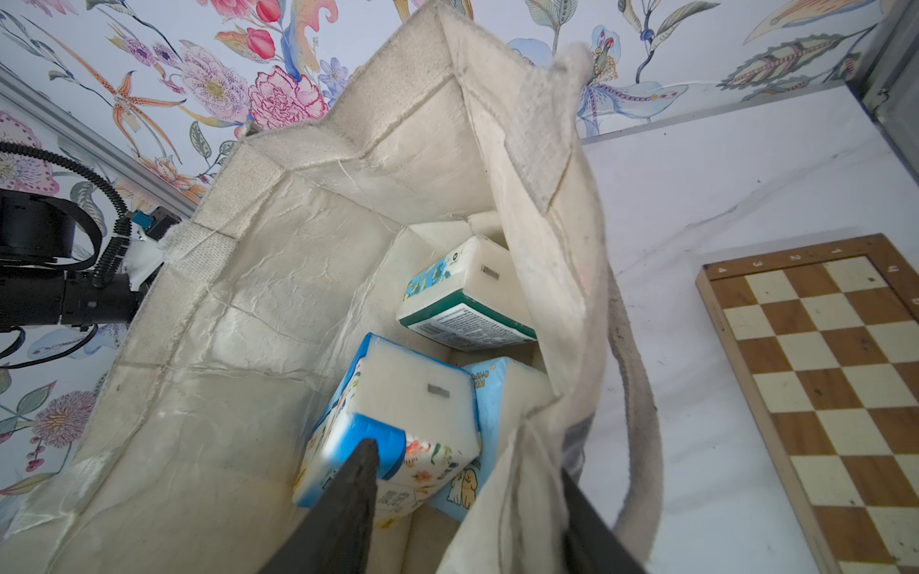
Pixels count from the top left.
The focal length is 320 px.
1. If you want to line up with the wooden chessboard seen at (821, 398), is it a left or a right move?
right
2. am I lined up on the green-white pack seen at (462, 303) to within 2 cm
nope
3. How far away from the fingertips is the cream canvas bag seen at (248, 324), in centimetres?
22.4
4. Give the lateral move that would center the gripper on the blue pack seen at (412, 412). Use centimetres. Use signs: + is right.
-2.3
5. From the fingertips, how far forward (along the gripper axis) is the green-white pack seen at (462, 303), in centimetres?
13.9
